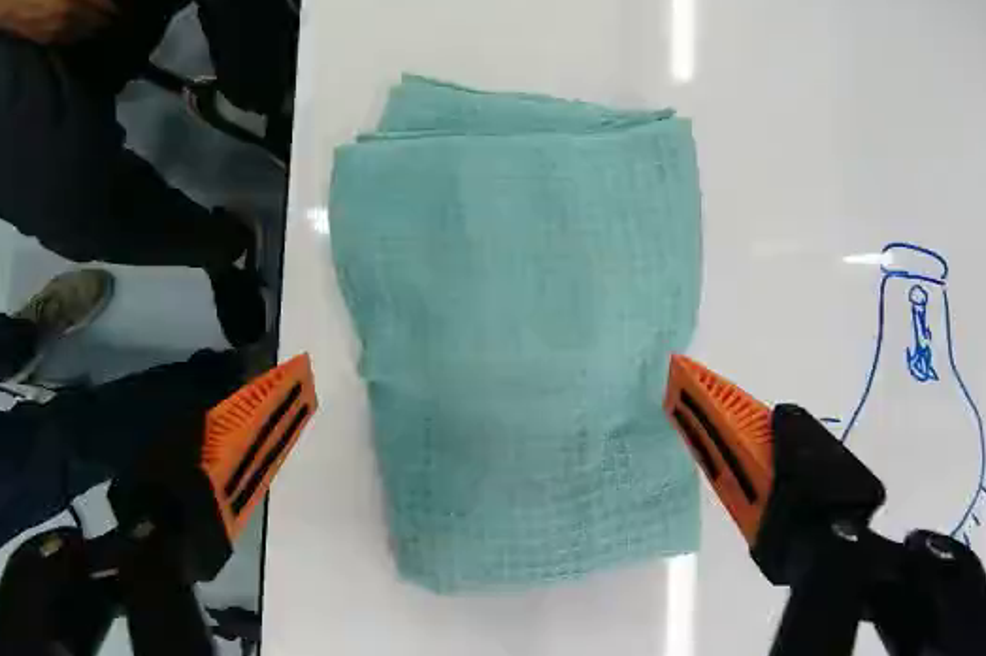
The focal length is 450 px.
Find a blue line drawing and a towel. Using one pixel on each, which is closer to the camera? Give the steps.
Blue line drawing: pixel (920, 344), depth ≈ 25.1 cm
Towel: pixel (525, 344), depth ≈ 22.3 cm
Comparison: 22.3 < 25.1
Answer: towel
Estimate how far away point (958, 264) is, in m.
0.256
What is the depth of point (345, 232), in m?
0.225
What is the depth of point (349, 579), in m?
0.220
